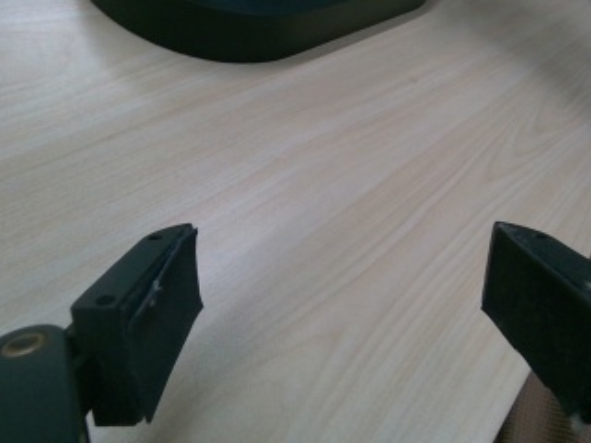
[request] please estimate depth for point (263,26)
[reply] The image puts point (263,26) at a depth of 20.1 cm.
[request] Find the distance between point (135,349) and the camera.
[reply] The distance from the camera to point (135,349) is 6.7 cm.
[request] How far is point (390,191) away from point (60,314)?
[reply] The straight-line distance between point (390,191) and point (60,314) is 15.2 cm.
